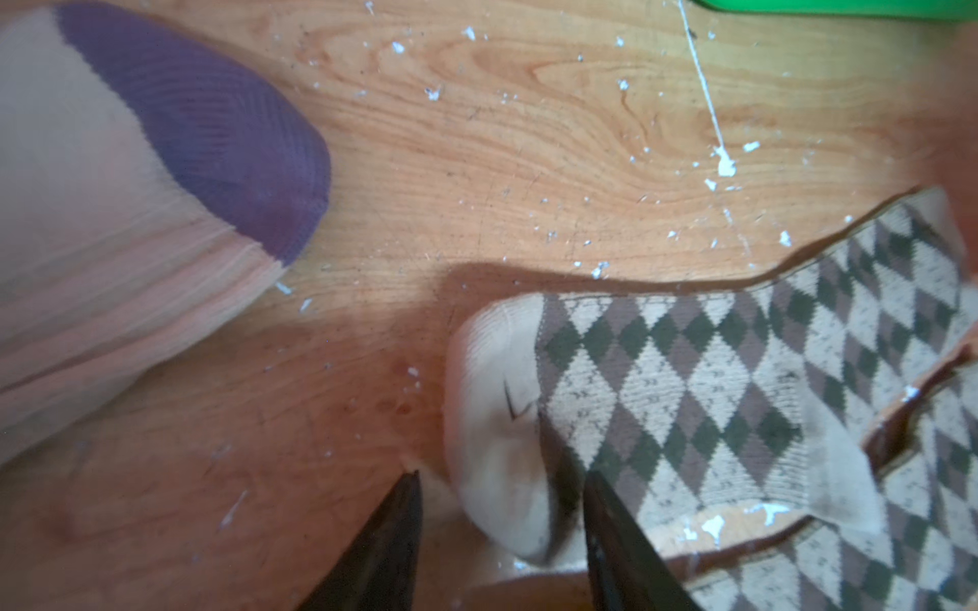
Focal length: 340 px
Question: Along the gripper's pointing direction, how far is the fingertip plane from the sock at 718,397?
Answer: About 35 millimetres

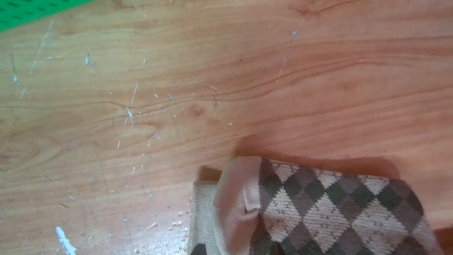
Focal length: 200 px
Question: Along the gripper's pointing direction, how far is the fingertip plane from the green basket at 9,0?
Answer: About 57 millimetres

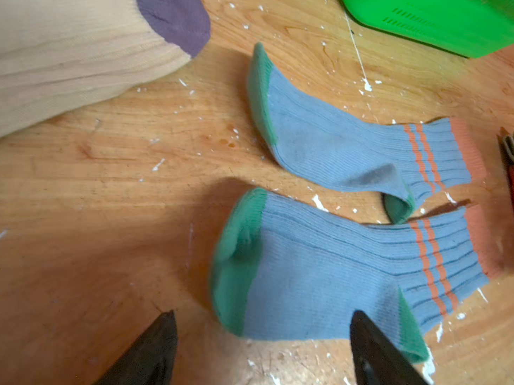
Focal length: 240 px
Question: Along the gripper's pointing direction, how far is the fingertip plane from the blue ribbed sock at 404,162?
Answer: About 145 millimetres

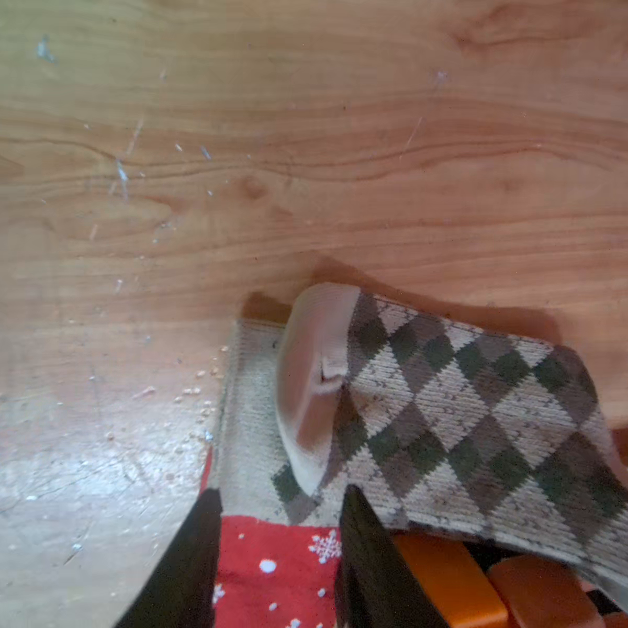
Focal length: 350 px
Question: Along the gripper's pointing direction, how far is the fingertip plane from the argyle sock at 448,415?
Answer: About 46 millimetres

